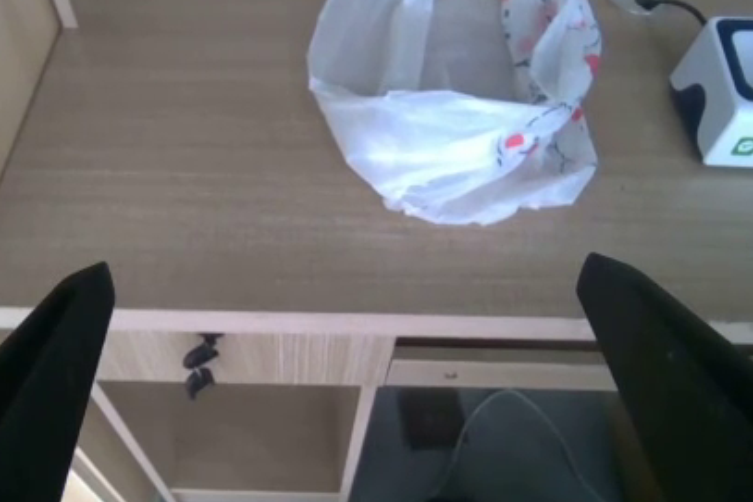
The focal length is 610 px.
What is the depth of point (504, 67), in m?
0.56
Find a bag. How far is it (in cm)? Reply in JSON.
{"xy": [454, 52], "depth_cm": 57.2}
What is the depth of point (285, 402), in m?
1.05
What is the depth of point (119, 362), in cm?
51.8
